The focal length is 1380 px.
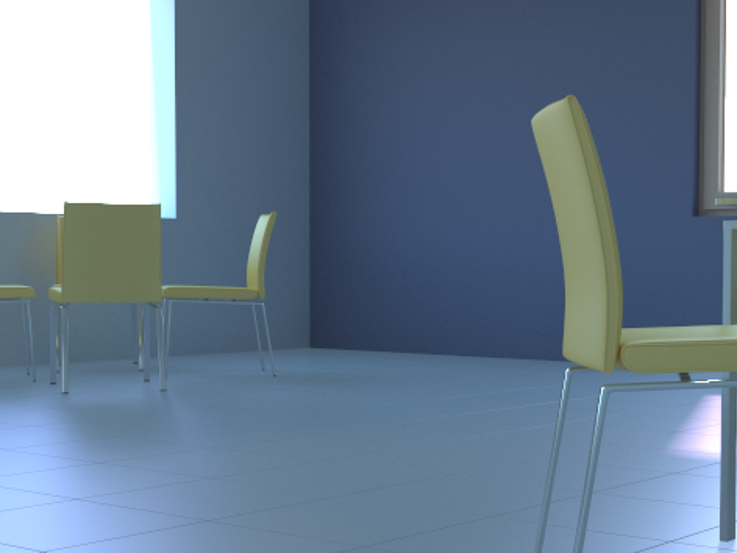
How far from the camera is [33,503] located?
9.18 ft

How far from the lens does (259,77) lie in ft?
25.4

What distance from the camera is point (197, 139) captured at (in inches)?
292

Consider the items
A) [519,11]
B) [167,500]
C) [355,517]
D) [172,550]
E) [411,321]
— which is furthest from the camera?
[411,321]

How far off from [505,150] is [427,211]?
60 centimetres

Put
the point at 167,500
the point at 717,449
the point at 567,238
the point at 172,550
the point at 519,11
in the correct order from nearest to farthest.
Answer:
the point at 567,238 < the point at 172,550 < the point at 167,500 < the point at 717,449 < the point at 519,11

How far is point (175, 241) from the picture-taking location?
7.32 meters

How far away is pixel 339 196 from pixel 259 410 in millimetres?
3431

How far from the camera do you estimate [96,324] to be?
6.95 m

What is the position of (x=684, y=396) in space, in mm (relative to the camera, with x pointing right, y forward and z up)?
(1163, 5004, -439)

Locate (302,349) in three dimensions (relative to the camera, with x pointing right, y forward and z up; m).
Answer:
(-0.37, 7.93, -0.41)

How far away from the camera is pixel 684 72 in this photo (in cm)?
641

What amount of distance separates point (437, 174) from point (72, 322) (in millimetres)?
2023

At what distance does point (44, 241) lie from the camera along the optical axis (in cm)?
673

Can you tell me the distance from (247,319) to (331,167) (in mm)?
990

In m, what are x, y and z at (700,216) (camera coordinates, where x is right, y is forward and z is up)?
(1.56, 6.43, 0.29)

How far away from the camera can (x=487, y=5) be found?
718 centimetres

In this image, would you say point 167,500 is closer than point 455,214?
Yes

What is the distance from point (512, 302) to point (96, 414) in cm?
308

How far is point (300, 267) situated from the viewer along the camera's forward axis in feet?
26.2

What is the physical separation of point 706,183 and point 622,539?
428 centimetres

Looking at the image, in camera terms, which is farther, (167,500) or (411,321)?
(411,321)

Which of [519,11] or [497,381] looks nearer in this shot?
[497,381]
